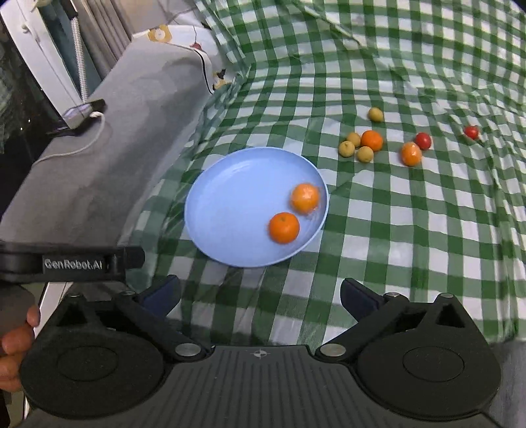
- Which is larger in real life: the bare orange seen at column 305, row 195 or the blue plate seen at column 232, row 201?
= blue plate
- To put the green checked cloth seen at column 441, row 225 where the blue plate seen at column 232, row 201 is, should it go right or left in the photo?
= left
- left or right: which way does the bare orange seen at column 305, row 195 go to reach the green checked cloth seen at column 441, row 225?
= right
